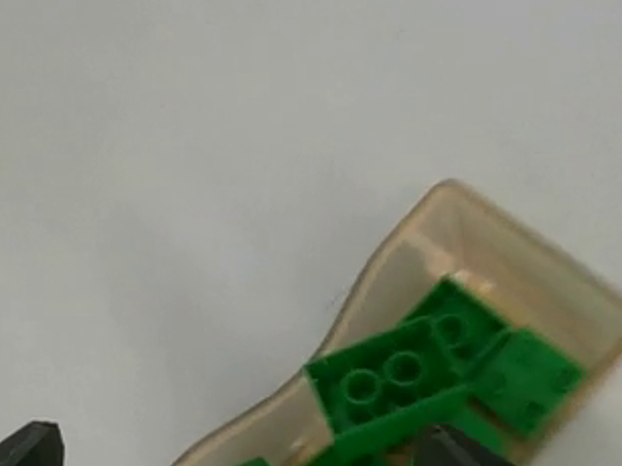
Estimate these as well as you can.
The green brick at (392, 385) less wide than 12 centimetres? yes
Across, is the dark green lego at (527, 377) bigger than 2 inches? no
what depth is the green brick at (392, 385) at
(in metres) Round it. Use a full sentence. The green brick at (392, 385) is at a depth of 0.29 metres.
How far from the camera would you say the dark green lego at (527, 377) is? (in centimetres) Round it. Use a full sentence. From the viewpoint of this photo, the dark green lego at (527, 377) is 28 centimetres away.
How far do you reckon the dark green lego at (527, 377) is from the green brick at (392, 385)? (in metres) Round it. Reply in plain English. Straight-line distance, the dark green lego at (527, 377) to the green brick at (392, 385): 0.05 metres.
